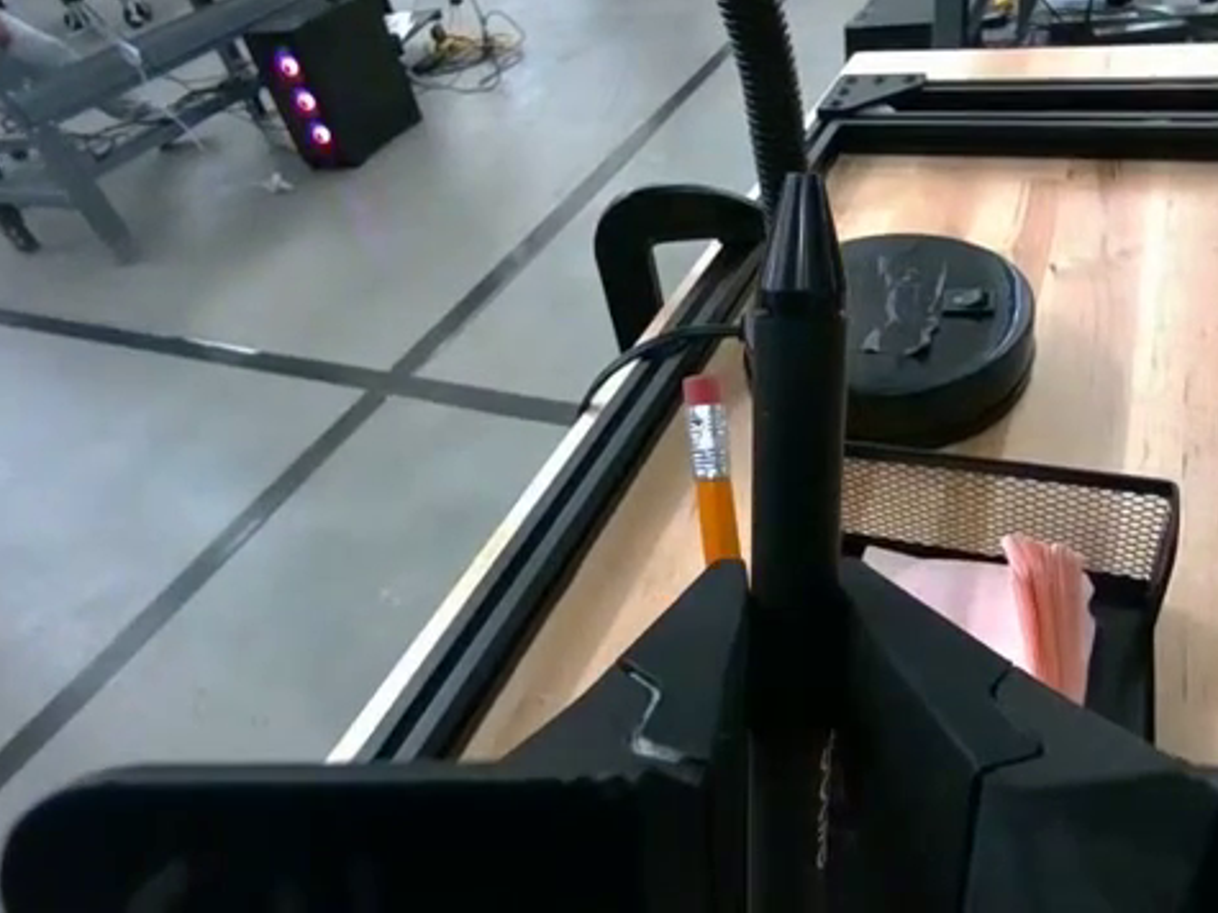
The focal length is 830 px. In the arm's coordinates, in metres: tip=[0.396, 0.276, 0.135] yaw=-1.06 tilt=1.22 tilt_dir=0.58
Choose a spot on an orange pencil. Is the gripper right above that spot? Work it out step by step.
Orange pencil: pixel (711, 516)
Spot straight below the gripper: (802, 603)
Gap right in the picture ≈ -0.018 m
Gap up in the picture ≈ 0.042 m
Picture right, in the arm's axes = (cos(yaw), sin(yaw)) = (cos(-1.06), sin(-1.06)) = (0.489, -0.872)
Picture up, in the arm's axes = (-sin(yaw), cos(yaw)) = (0.872, 0.489)
Move = gap right · picture right + gap up · picture up = -0.018 · (0.489, -0.872) + 0.042 · (0.872, 0.489) = (0.028, 0.036) m
Goal = tip + move = (0.396, 0.276) + (0.028, 0.036) = (0.424, 0.312) m
Length of the move = √(0.028² + 0.036²) = 0.046 m
Lined up (within 0.02 m)? 0.046 ≥ 0.02, so no
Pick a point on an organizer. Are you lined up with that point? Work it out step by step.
Organizer: pixel (934, 503)
Spot straight below the gripper: (802, 603)
Gap right in the picture ≈ 0.038 m
Gap up in the picture ≈ 0.130 m
Picture right, in the arm's axes = (cos(yaw), sin(yaw)) = (cos(-1.06), sin(-1.06)) = (0.489, -0.872)
Picture up, in the arm's axes = (-sin(yaw), cos(yaw)) = (0.872, 0.489)
Move = gap right · picture right + gap up · picture up = 0.038 · (0.489, -0.872) + 0.130 · (0.872, 0.489) = (0.132, 0.030) m
Goal = tip + move = (0.396, 0.276) + (0.132, 0.030) = (0.528, 0.306) m
Length of the move = √(0.132² + 0.030²) = 0.135 m
Lined up (within 0.02 m)? 0.135 ≥ 0.02, so no
